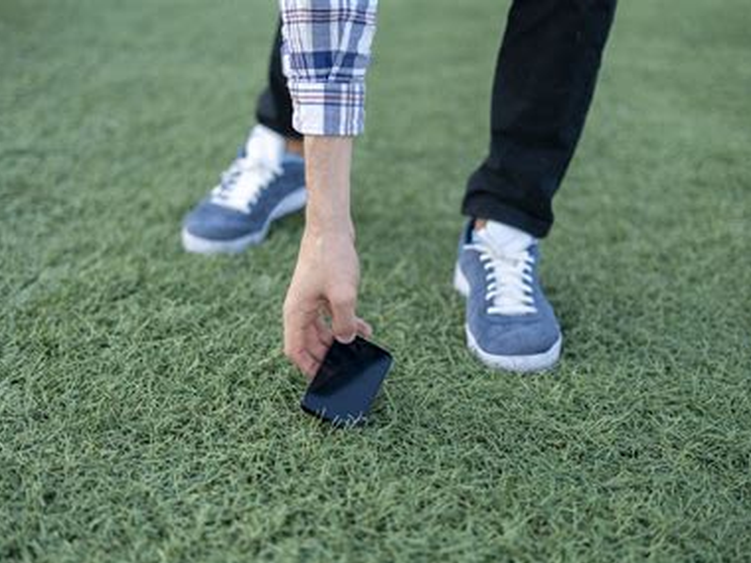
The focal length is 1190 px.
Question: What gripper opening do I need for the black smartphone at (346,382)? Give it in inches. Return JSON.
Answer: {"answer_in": 2.9}

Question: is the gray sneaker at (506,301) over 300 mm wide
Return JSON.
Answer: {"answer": false}

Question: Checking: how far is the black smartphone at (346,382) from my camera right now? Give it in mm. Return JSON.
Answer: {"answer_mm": 1390}

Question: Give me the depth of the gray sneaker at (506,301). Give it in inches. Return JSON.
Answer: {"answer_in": 62.8}

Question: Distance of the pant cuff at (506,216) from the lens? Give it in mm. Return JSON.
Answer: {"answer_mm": 1645}

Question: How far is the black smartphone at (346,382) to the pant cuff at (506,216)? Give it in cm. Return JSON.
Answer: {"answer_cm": 39.9}

